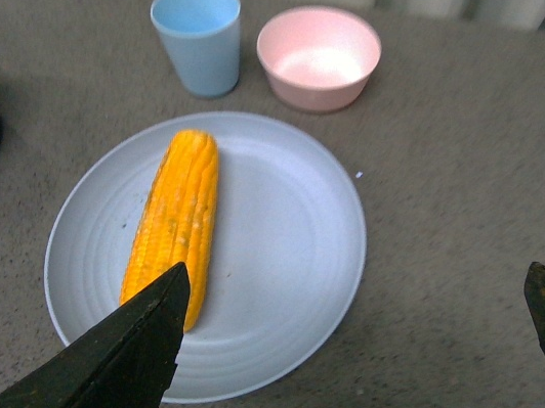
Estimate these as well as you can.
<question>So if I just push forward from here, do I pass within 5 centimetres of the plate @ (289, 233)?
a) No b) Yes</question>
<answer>a)</answer>
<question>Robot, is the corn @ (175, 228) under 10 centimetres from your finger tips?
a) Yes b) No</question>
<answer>b)</answer>
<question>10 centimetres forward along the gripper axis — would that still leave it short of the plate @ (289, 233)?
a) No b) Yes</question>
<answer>b)</answer>
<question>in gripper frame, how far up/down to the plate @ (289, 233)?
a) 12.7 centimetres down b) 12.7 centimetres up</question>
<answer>a)</answer>
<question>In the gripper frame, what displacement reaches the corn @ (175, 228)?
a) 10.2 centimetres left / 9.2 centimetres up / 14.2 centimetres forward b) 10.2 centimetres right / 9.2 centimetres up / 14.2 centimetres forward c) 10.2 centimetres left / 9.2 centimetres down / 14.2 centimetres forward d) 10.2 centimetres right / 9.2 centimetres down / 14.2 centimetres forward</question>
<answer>c)</answer>
